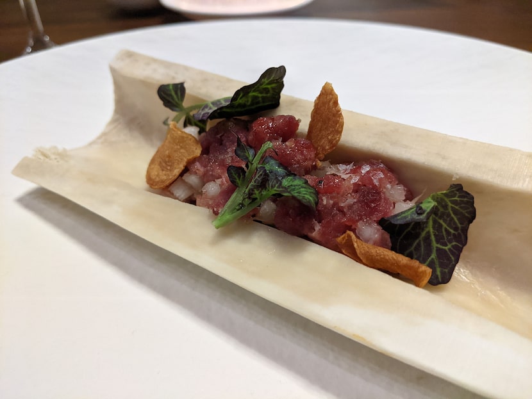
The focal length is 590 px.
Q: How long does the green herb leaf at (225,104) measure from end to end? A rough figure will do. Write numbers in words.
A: Five centimetres
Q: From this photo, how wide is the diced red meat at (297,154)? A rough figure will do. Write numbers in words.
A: Three centimetres
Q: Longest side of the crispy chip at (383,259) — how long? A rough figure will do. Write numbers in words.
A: Three centimetres
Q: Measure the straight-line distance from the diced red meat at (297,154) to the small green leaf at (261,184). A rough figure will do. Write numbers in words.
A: Two centimetres
